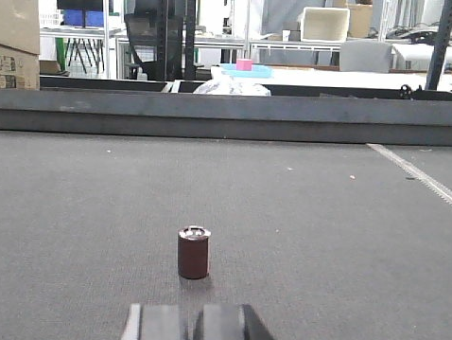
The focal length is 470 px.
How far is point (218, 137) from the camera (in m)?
0.919
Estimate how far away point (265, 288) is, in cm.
42.4
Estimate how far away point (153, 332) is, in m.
0.100
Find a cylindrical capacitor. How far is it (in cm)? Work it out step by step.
Location: (193, 252)
Opposite edges: (194, 225), (194, 278)
Span in the image = 278 - 225 = 53 px
Physical span ≈ 5.0 cm
Distance from the camera = focal length × physical span / span in the image = 470 × 5.0 / 53 = 44.3 cm
